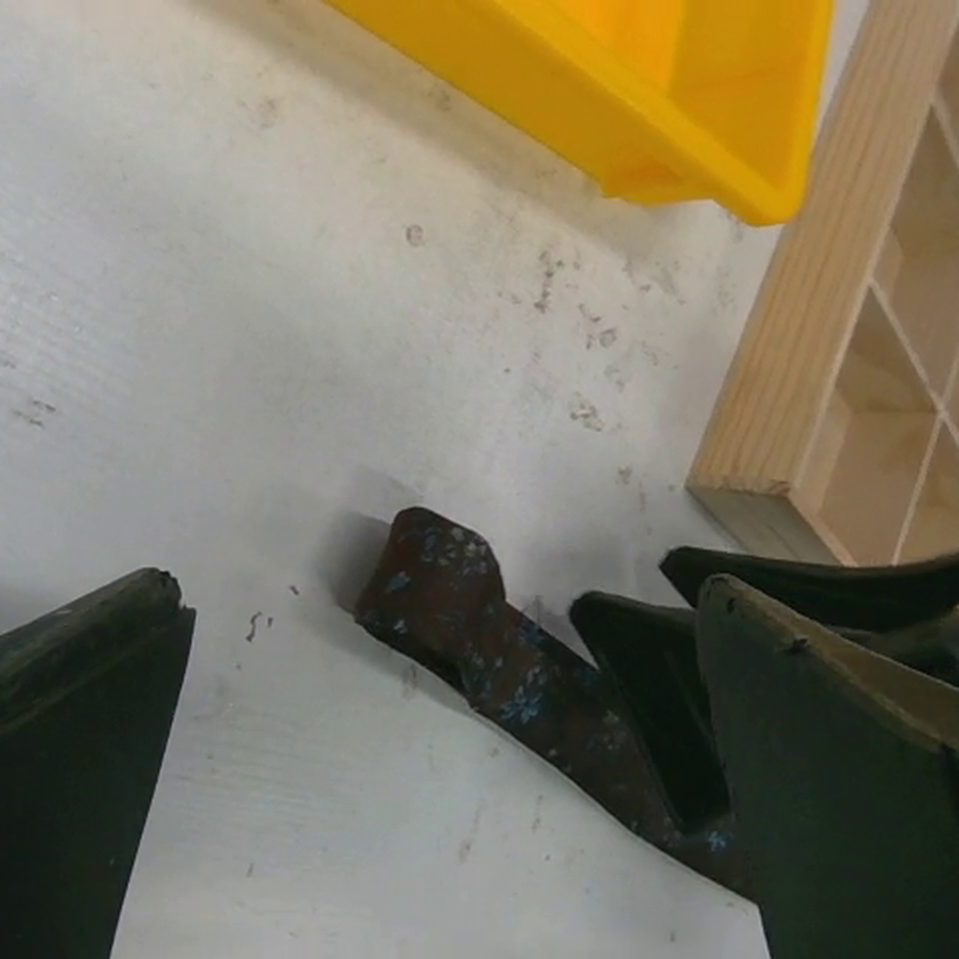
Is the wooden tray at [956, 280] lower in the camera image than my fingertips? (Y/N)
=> N
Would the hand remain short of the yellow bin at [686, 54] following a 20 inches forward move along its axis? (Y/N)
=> N
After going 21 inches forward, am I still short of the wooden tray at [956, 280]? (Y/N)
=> N
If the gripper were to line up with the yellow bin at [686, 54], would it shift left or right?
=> right
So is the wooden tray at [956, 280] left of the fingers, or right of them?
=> right
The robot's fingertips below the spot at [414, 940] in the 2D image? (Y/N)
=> N
